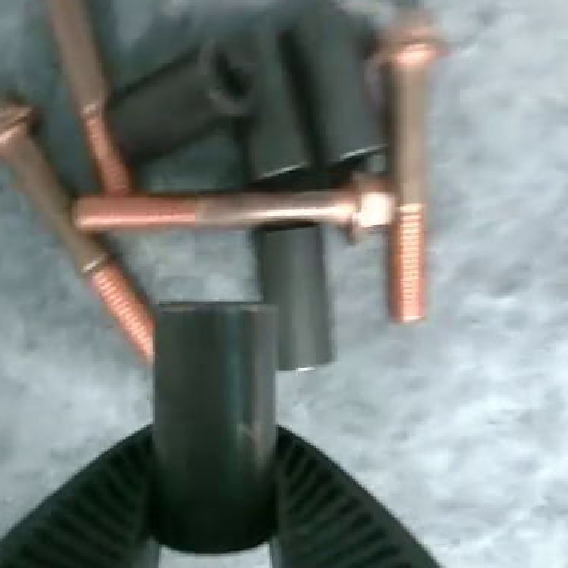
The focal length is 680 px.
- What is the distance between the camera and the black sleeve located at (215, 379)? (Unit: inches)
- about 4.1 inches
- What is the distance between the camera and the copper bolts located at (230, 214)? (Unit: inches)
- about 6.4 inches
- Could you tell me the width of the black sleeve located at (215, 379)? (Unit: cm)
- about 2.0 centimeters
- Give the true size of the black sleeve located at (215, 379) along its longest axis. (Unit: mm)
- about 39 millimeters
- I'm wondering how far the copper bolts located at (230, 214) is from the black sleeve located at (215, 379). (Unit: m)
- about 0.067 meters
